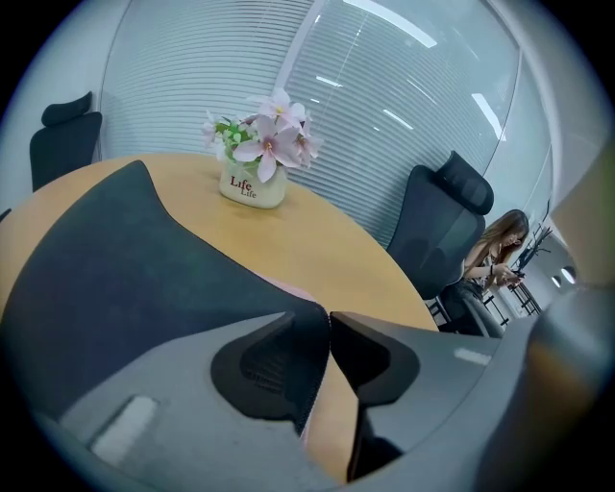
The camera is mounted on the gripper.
hey which is further back, the point at (x=406, y=221) or the flower pot at (x=254, y=179)
The point at (x=406, y=221).
From this vantage point, how far off is the point at (x=382, y=191)?
~0.583 m.
How far does the camera sit from the point at (x=220, y=200)?
~0.220 m.
Nearer to camera: the point at (x=314, y=241), or the point at (x=313, y=172)?
The point at (x=314, y=241).
Is the point at (x=313, y=146) nearer than 0.3 m to the camera or not? Reply YES or NO.
YES.
Please tell me the depth of the point at (x=250, y=187) as seen from the camera.
~0.220 m.
Please give distance of the flower pot at (x=254, y=179) from the point at (x=314, y=241).
~0.138 m.
